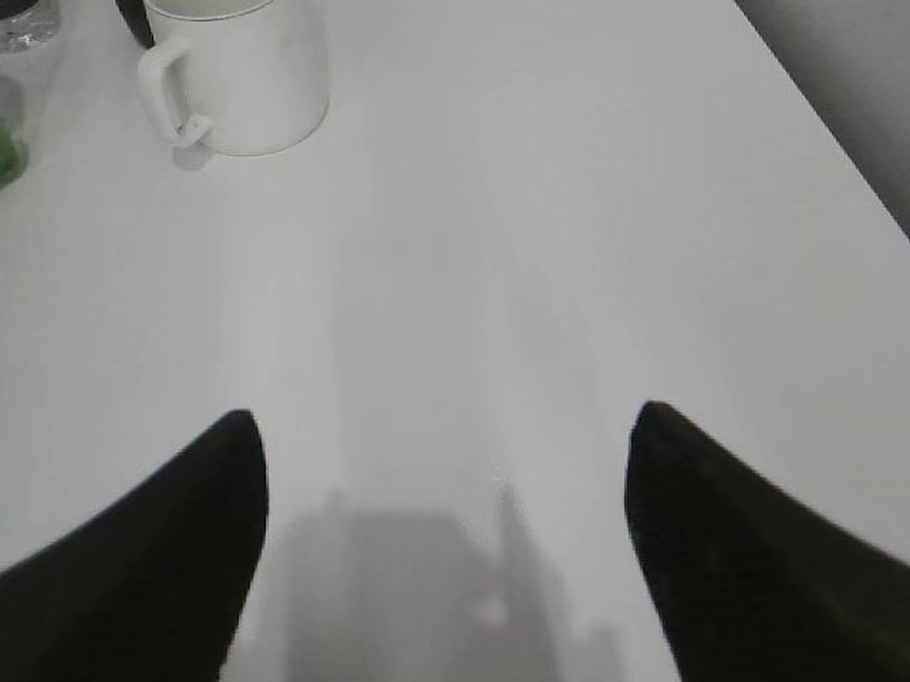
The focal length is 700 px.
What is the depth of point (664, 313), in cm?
33.0
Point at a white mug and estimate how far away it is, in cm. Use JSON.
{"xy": [245, 60], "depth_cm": 35.8}
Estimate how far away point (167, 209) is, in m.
0.376
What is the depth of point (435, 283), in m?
0.343
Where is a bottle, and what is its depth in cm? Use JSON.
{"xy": [30, 22], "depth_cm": 45.6}
